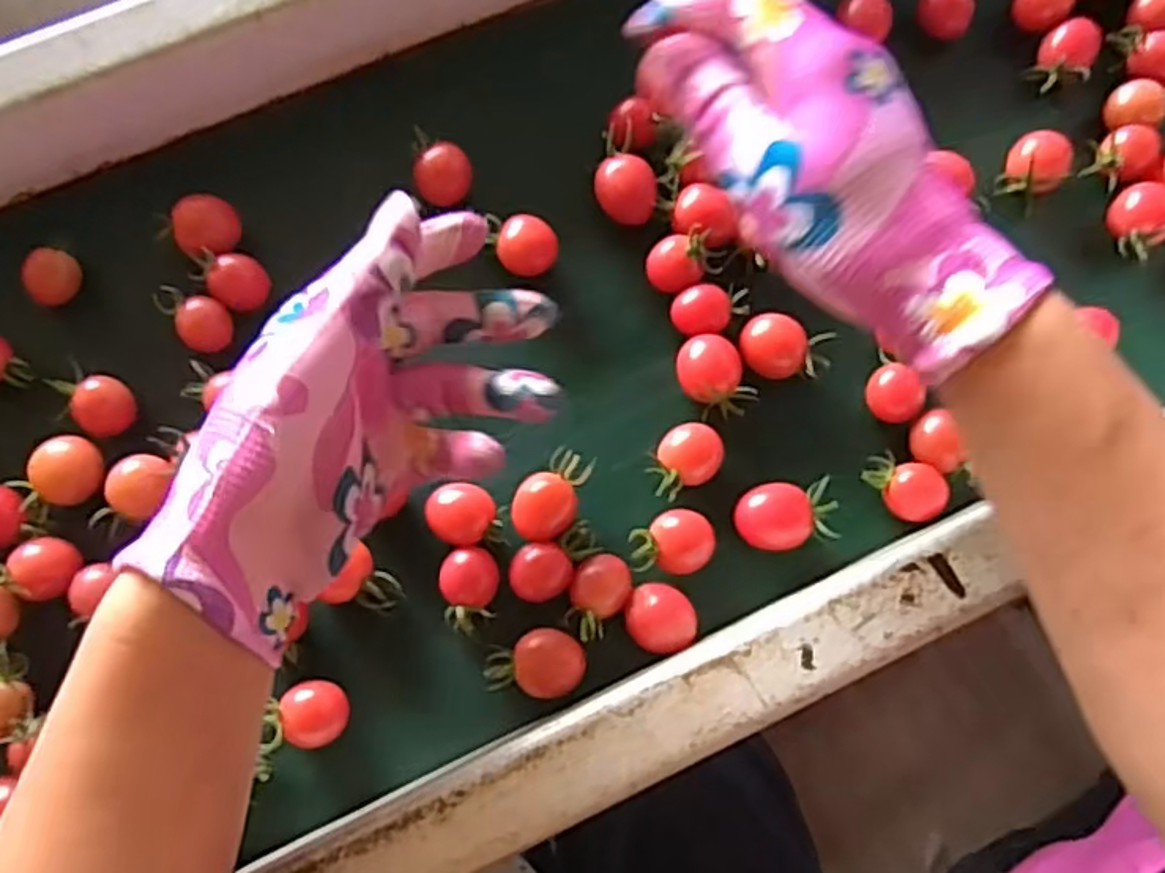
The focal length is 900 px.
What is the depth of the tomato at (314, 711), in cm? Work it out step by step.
Edge pixels: (277, 715), (349, 715)
Real size ≈ 2.8 cm
Apparent size = 349 - 277 = 72 px
Depth = focal length × real size / apparent size = 900 × 2.8 / 72 = 35.0 cm
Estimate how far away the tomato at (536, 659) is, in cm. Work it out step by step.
Edge pixels: (488, 664), (586, 664)
Real size ≈ 4.0 cm
Apparent size = 586 - 488 = 98 px
Depth = focal length × real size / apparent size = 900 × 4.0 / 98 = 36.7 cm
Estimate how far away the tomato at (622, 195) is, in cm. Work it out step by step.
Edge pixels: (626, 152), (626, 227)
Real size ≈ 3.4 cm
Apparent size = 227 - 152 = 75 px
Depth = focal length × real size / apparent size = 900 × 3.4 / 75 = 40.8 cm
